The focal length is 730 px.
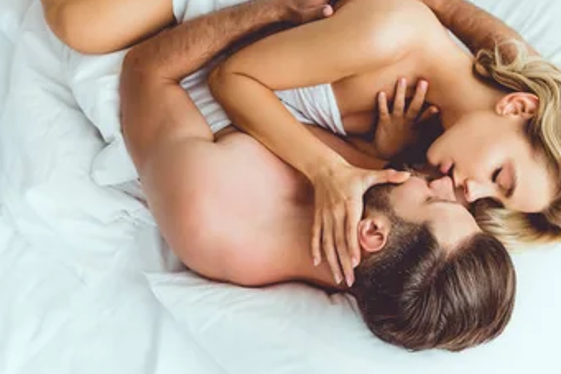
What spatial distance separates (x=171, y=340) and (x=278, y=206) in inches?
10.9

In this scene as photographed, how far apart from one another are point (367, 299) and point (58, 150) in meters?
0.62

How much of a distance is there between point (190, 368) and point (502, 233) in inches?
21.1

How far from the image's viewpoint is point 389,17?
1.12m

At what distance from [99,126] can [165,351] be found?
408 millimetres

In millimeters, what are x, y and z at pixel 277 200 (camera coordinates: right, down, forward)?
(-5, 21, 1168)

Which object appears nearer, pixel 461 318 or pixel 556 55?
pixel 461 318

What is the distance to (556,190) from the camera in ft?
3.66

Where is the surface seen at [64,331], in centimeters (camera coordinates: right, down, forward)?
(-35, 24, 121)

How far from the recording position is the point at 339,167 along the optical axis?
1.10 m

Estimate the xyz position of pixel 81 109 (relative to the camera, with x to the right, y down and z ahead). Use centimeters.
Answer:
(-37, -14, 137)

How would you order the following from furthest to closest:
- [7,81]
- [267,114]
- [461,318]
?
1. [7,81]
2. [267,114]
3. [461,318]

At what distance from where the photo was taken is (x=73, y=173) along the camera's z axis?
1282 mm

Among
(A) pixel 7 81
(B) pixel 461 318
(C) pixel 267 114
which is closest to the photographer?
(B) pixel 461 318

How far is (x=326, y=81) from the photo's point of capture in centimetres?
119

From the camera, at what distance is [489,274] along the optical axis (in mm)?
986

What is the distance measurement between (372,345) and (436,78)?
1.46ft

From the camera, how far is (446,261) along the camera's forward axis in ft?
3.25

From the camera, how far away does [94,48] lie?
1.31 meters

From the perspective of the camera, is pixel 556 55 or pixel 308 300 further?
pixel 556 55

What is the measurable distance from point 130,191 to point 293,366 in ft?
1.55

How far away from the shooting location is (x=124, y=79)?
4.18ft
